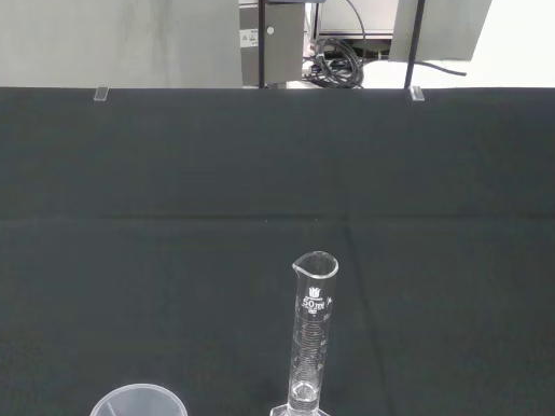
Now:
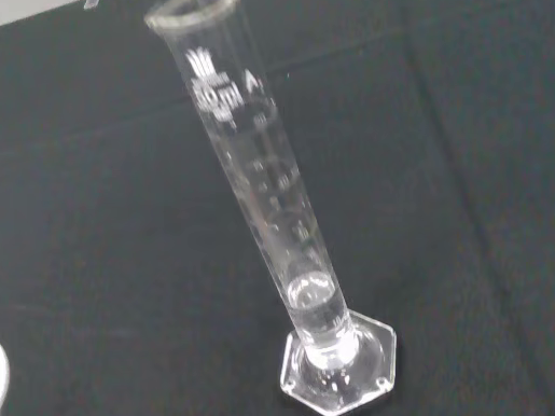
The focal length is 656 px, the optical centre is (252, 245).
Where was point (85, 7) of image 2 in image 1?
[95, 98]
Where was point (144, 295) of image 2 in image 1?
[170, 362]
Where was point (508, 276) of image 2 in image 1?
[395, 399]
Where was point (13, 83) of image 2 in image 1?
[37, 152]
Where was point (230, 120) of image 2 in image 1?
[313, 313]
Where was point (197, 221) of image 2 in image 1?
[205, 316]
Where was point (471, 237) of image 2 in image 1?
[377, 371]
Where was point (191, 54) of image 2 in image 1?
[311, 288]
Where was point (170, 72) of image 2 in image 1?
[177, 188]
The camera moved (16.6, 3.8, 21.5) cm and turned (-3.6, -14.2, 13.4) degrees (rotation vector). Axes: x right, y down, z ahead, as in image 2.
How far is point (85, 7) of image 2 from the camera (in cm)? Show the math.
Same point in image 1: (95, 98)
Lens distortion: small
Without the rotation = (95, 98) rotated by (3.6, 14.2, -13.4) degrees = (224, 81)
Shift in x = 224 - 85 = 139 px
Pixels from centre = 224 - 252 = -28 px
Depth = (focal length * move right - pixels from centre * move ahead) / shift = (656 * 16.6 - (-28) * 21.5) / 139 = (10889.6 - (-602)) / 139 = 11491.6 / 139 = 82.7 cm
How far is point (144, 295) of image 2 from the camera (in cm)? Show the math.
Same point in image 1: (170, 362)
Lens distortion: small
Without the rotation = (170, 362) rotated by (3.6, 14.2, -13.4) degrees = (357, 317)
Shift in x = 357 - 144 = 213 px
Pixels from centre = 357 - 252 = 105 px
Depth = (focal length * move right - pixels from centre * move ahead) / shift = (656 * 16.6 - 105 * 21.5) / 213 = (10889.6 - 2257.5) / 213 = 8632.1 / 213 = 40.5 cm
